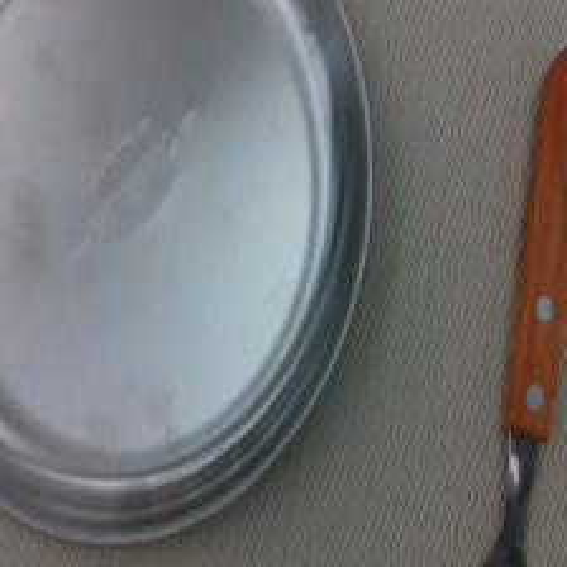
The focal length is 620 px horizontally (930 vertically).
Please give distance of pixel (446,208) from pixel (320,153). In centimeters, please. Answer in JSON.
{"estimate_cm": 4.8}
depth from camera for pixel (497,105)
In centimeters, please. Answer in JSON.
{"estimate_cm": 23.2}
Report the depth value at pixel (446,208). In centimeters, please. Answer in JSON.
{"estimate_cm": 22.7}
